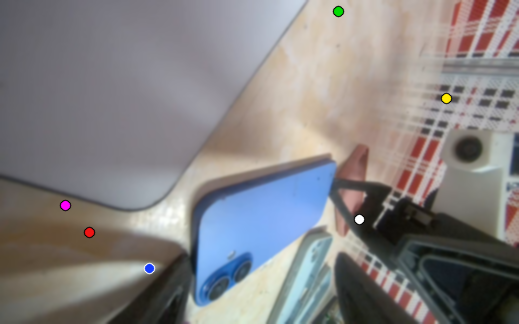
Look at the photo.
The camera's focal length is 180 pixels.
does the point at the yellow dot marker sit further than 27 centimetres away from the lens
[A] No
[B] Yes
[B] Yes
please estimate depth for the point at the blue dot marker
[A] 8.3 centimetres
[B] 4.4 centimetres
[A] 8.3 centimetres
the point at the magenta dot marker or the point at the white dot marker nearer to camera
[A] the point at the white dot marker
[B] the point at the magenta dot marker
[B] the point at the magenta dot marker
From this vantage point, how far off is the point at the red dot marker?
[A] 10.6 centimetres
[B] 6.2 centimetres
[B] 6.2 centimetres
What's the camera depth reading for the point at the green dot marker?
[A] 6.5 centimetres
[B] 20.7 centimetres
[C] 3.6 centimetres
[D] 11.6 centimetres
[D] 11.6 centimetres
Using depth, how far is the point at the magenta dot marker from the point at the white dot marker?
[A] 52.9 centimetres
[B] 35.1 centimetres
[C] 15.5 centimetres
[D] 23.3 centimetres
[D] 23.3 centimetres
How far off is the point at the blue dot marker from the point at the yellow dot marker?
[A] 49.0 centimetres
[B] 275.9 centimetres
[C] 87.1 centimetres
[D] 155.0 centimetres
[C] 87.1 centimetres
